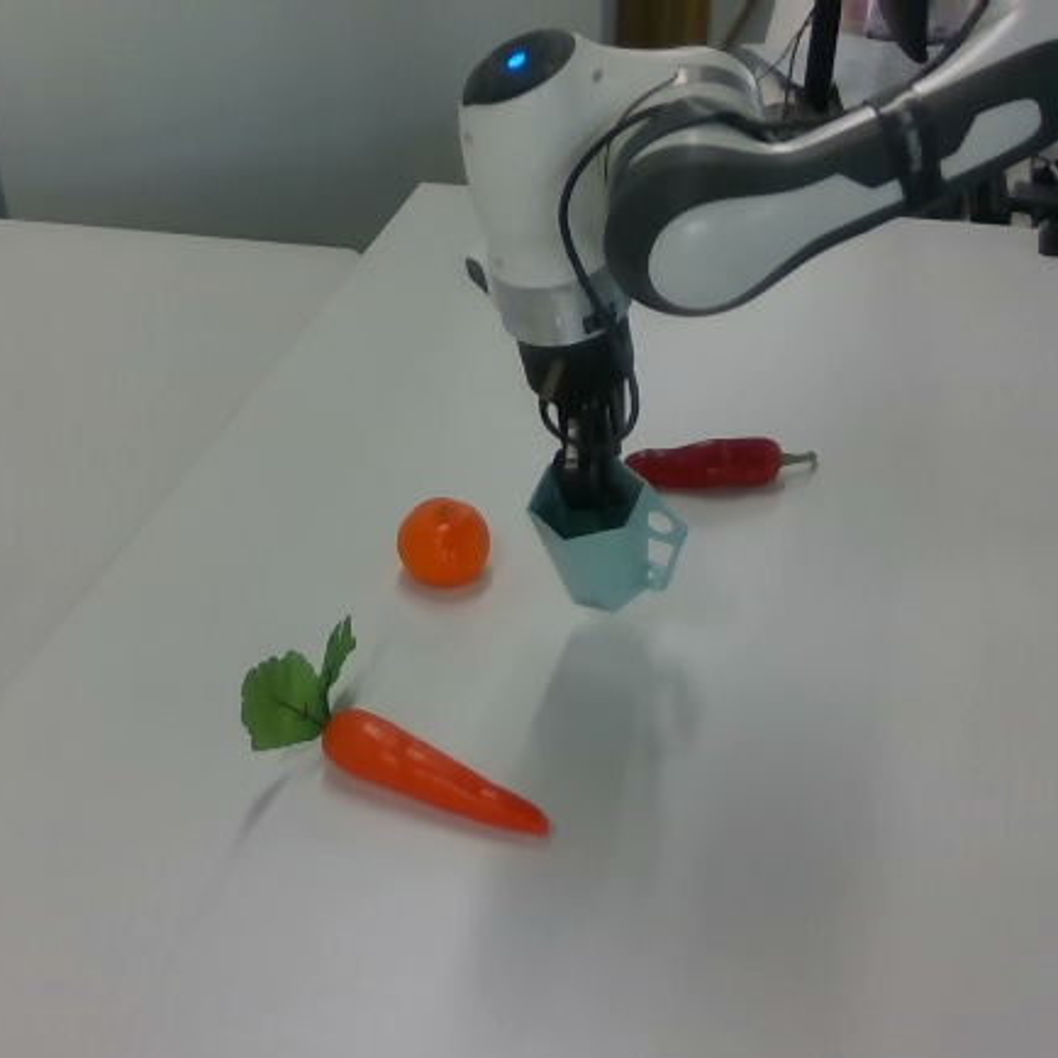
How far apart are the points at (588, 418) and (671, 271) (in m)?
0.205
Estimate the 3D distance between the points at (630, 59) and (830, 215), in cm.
15.5
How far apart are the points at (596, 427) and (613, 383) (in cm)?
4.1
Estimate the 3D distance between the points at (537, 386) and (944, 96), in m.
0.319
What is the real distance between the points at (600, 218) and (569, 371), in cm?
10.9
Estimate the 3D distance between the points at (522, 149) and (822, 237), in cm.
17.5
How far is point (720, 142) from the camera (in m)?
0.800
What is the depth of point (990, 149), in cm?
77.5
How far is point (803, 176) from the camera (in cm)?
77.9
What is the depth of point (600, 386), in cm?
98.3
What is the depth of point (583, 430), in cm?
100.3
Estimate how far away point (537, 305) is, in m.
0.932
